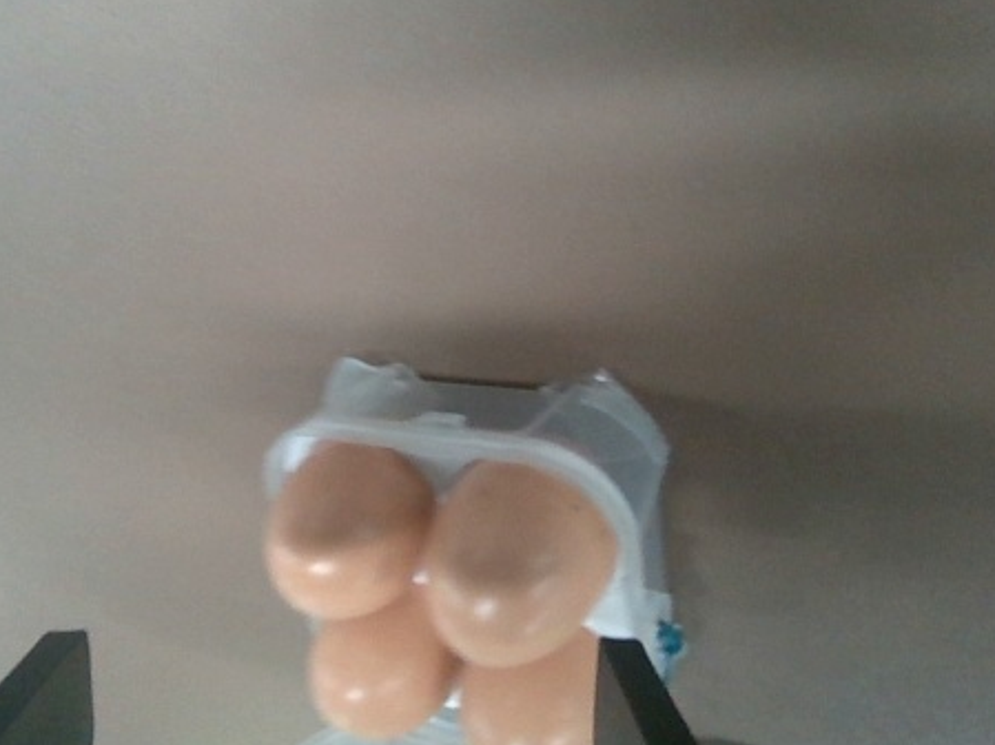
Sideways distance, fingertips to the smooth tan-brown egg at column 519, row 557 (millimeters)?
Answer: 35 millimeters to the right
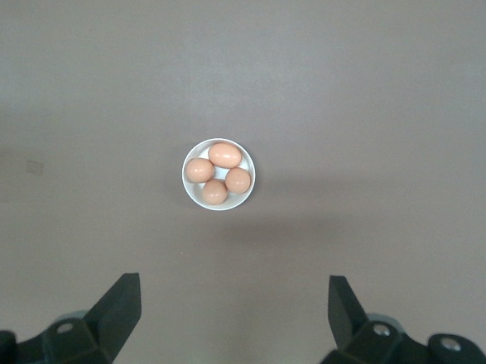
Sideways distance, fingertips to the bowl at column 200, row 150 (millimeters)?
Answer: 84 millimeters to the left
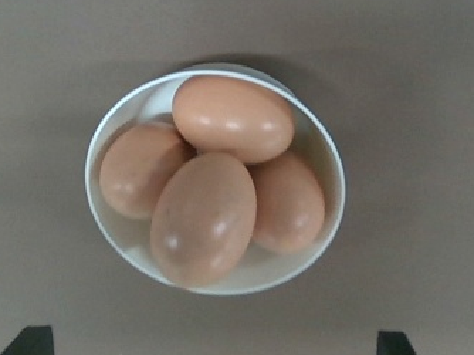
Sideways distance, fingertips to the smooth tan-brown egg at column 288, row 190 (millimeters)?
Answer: 27 millimeters to the right
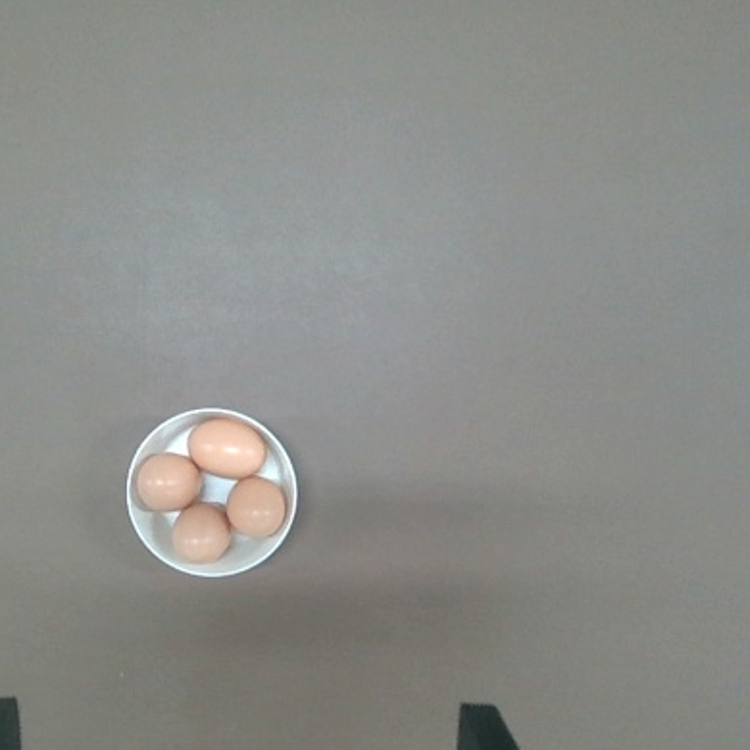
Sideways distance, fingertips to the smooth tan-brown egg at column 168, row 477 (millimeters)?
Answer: 74 millimeters to the left
